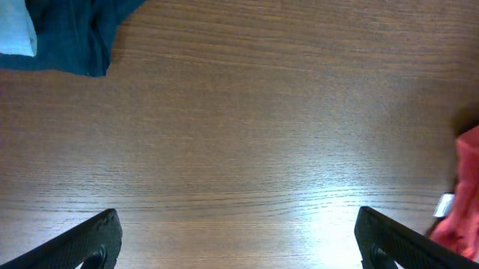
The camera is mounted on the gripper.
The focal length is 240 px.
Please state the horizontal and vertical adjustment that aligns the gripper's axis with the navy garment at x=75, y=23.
left by 4.6 in and up by 2.7 in
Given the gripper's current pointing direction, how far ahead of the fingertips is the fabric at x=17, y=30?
roughly 3.4 in
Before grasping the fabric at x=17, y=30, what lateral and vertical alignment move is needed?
left by 5.2 in and up by 2.6 in
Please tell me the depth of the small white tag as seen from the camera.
roughly 12.2 in
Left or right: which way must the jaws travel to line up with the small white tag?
right
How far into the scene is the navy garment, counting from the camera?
roughly 6.8 in
